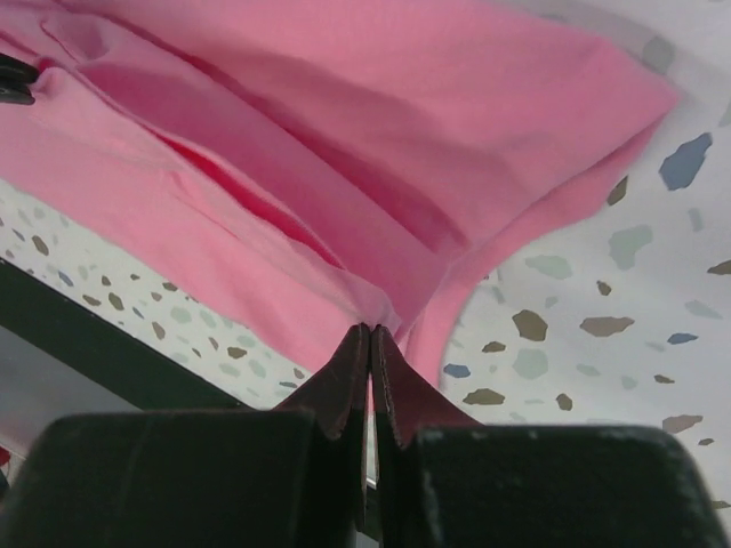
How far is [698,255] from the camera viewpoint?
17.8 centimetres

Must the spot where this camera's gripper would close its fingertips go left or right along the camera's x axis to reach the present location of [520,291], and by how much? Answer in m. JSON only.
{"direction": "right", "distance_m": 0.072}

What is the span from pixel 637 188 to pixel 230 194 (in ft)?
0.51

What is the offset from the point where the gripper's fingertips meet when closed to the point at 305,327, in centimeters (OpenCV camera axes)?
(-4.2, 1.1, 13.0)

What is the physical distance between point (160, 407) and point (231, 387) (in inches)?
4.45

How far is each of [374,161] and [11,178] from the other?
0.864 ft

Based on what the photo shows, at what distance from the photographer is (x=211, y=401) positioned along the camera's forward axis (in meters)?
0.40

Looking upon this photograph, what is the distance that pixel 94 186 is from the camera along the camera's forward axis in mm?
275

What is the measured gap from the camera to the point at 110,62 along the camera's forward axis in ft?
0.57

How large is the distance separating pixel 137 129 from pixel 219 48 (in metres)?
0.05

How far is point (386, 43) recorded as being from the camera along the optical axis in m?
0.16

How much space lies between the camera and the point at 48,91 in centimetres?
16.0

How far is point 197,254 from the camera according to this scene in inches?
10.86

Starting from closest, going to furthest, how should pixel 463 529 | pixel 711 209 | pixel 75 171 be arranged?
pixel 463 529 → pixel 711 209 → pixel 75 171

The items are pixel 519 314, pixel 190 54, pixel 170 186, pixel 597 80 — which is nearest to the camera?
pixel 597 80

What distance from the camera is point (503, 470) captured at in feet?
0.10

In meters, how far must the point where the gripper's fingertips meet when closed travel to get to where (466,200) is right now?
0.08

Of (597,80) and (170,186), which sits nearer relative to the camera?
(597,80)

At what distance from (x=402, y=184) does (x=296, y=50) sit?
0.07 m

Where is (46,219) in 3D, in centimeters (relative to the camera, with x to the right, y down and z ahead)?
(-24.0, -4.5, 32.4)

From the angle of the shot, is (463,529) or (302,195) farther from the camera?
(302,195)

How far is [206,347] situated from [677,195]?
0.32 metres

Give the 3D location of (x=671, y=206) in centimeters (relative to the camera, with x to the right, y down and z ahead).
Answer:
(11.4, -2.9, 17.1)

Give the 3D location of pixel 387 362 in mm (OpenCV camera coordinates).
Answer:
(3, 19, 107)

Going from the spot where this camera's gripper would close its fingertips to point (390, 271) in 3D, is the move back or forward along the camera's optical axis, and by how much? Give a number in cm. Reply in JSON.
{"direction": "forward", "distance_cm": 2.5}

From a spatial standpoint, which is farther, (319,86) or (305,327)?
(305,327)

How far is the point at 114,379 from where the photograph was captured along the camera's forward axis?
0.43 meters
